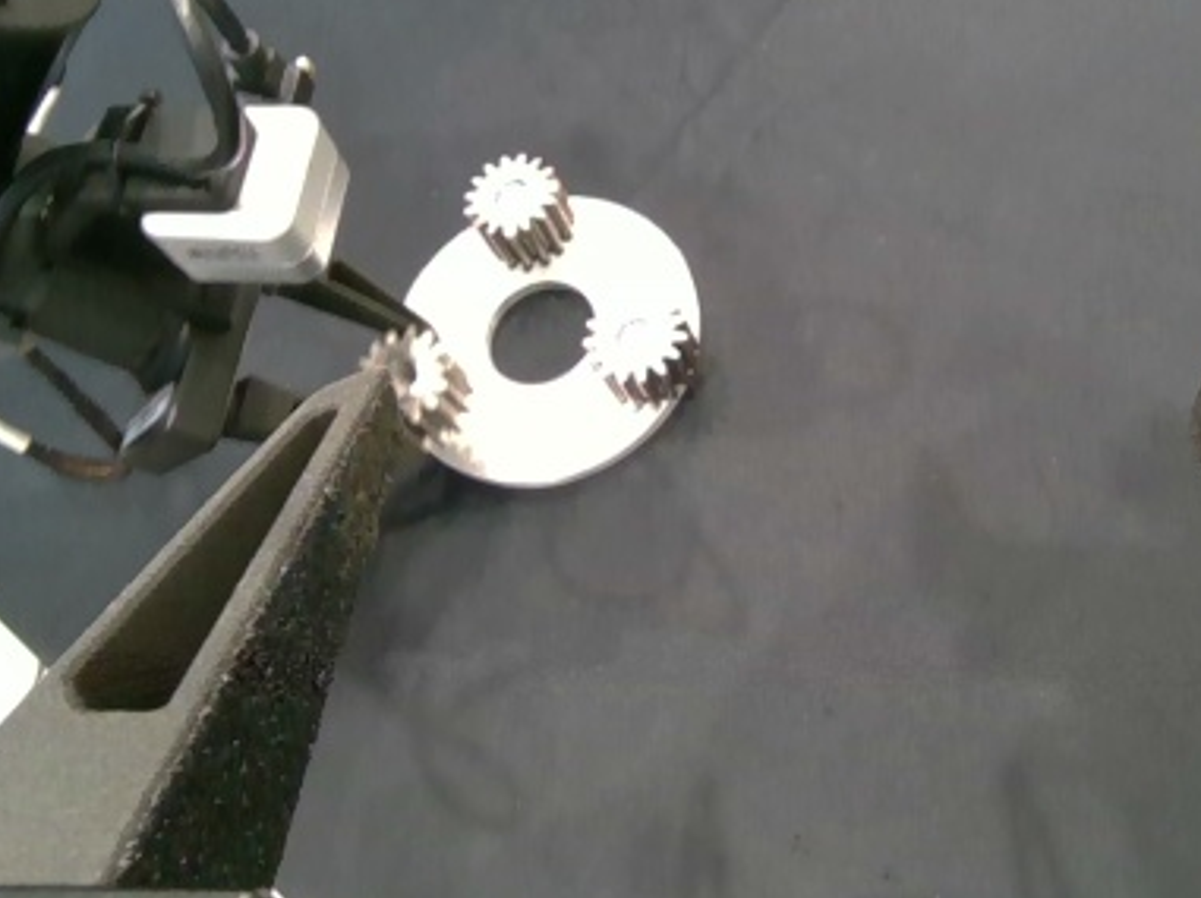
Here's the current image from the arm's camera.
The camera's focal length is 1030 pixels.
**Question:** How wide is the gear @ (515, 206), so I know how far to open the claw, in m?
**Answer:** 0.048 metres.

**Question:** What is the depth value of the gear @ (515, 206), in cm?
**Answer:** 43.3 centimetres.

